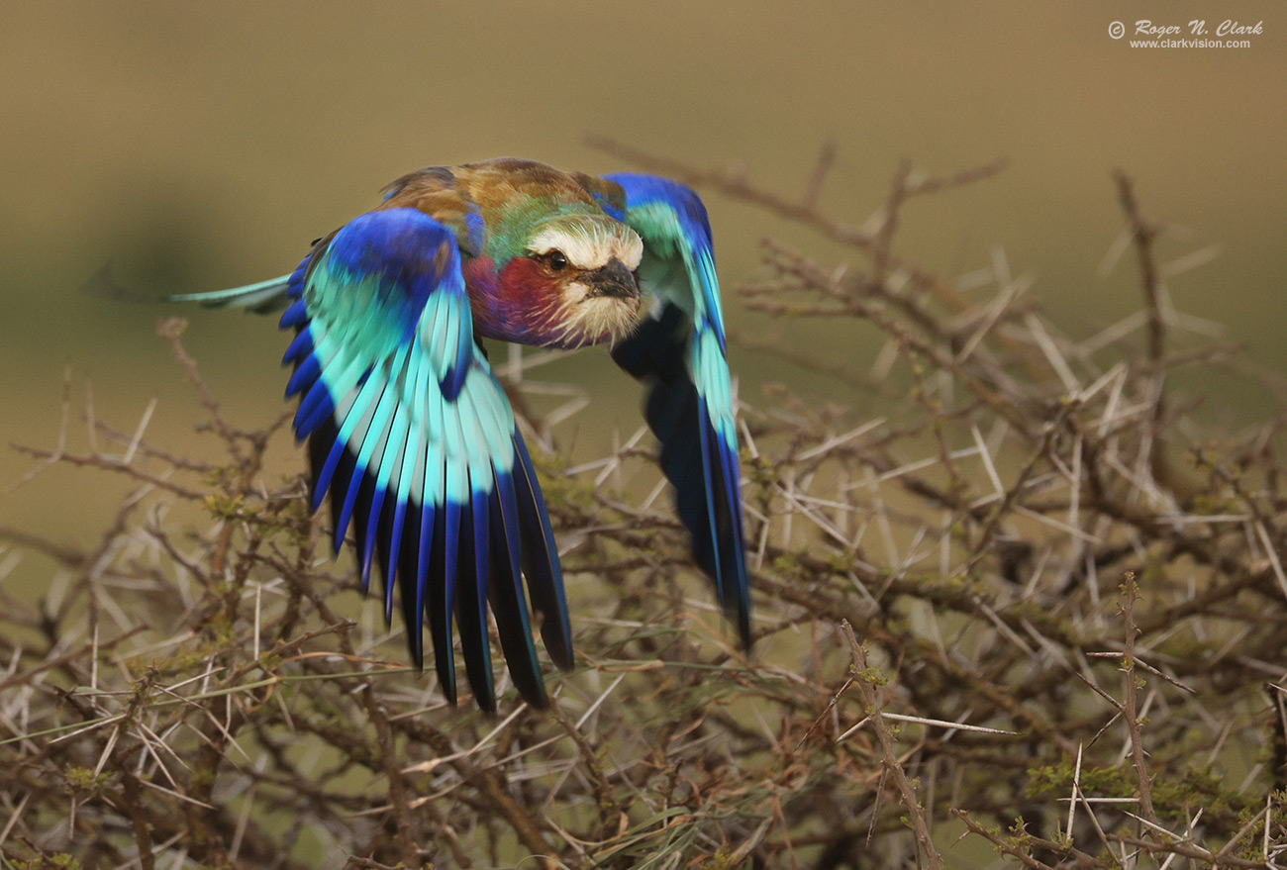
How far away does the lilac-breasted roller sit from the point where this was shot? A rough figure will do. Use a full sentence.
From the lens, the lilac-breasted roller is about 58 centimeters away.

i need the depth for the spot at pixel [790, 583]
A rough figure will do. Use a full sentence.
In this image, the depth of the spot at pixel [790, 583] is roughly 64 centimeters.

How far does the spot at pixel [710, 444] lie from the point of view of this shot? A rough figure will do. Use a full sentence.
The distance between the camera and the spot at pixel [710, 444] comes out to 62 centimeters.

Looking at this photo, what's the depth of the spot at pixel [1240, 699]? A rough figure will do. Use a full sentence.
The distance from the camera to the spot at pixel [1240, 699] is 65 centimeters.

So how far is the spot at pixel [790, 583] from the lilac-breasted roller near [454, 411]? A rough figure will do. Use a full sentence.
As the crow flies, the spot at pixel [790, 583] to the lilac-breasted roller near [454, 411] is 15 centimeters.

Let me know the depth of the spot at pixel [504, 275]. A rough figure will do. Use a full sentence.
The distance from the camera to the spot at pixel [504, 275] is 65 centimeters.

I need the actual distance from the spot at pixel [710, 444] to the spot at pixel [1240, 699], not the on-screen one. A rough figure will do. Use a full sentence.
The 3D distance between the spot at pixel [710, 444] and the spot at pixel [1240, 699] comes to 22 centimeters.

